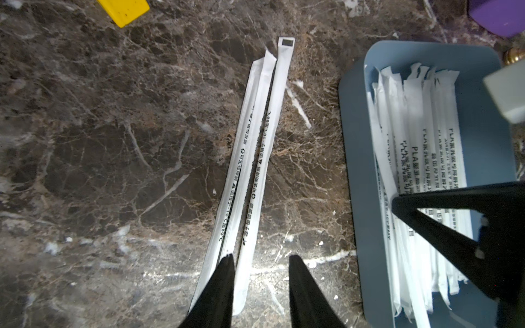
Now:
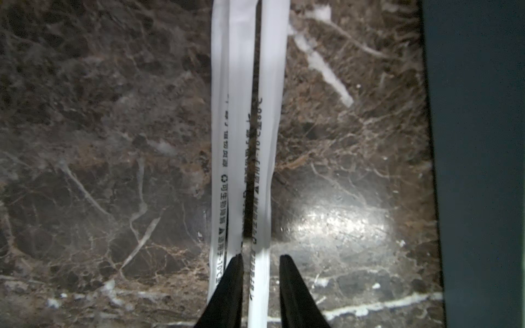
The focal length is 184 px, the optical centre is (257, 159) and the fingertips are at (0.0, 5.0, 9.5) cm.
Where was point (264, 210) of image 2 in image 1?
[262, 178]
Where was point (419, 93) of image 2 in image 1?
[338, 129]
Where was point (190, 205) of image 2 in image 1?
[213, 168]
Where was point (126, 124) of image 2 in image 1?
[185, 108]
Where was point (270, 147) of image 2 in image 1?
[271, 139]
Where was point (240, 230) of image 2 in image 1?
[245, 190]
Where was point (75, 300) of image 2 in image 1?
[80, 245]
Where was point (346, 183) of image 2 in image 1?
[306, 169]
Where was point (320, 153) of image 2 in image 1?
[294, 150]
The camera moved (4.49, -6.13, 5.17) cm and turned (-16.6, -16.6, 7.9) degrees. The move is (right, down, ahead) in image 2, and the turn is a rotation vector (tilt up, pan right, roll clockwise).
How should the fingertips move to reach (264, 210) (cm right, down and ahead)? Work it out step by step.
In image 1: (262, 178)
Lens distortion: small
With the camera's turn undone = (262, 178) rotated by (16.6, 16.6, -7.9) degrees = (317, 119)
Disparity in y = 119 - 210 = -91 px
Pixels from centre = 119 - 159 = -40 px
Depth = (focal length · move down - pixels from centre · move ahead) / disparity = (184 · (-6.13) - (-40) · 5.17) / (-91) = (-1127.92 - (-206.8)) / (-91) = -921.12 / (-91) = 10.1 cm
Right of the camera = (x - centre x) · depth / focal length = (264 - 257) · 10.1 / 184 = 0.4 cm
Down from the camera = (y - centre y) · depth / focal length = (210 - 159) · 10.1 / 184 = 2.8 cm
Offset = (right, down, depth) - fingertips = (0.4, 2.8, 10.1) - (0.0, 5.0, 9.5) = (0.4, -2.2, 0.6) cm
Would closing now pinch that exact spot? no
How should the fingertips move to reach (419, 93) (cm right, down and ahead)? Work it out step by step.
In image 1: (338, 129)
Lens distortion: small
With the camera's turn undone = (338, 129) rotated by (16.6, 16.6, -7.9) degrees = (418, 36)
Disparity in y = 36 - 93 = -57 px
Pixels from centre = 36 - 159 = -123 px
Depth = (focal length · move down - pixels from centre · move ahead) / disparity = (184 · (-6.13) - (-123) · 5.17) / (-57) = (-1127.92 - (-635.91)) / (-57) = -492.01 / (-57) = 8.6 cm
Right of the camera ≈ 7.5 cm
Down from the camera ≈ -2.9 cm
Offset = (right, down, depth) - fingertips = (7.5, -2.9, 8.6) - (0.0, 5.0, 9.5) = (7.5, -7.9, -0.9) cm
Would closing now pinch that exact spot? no
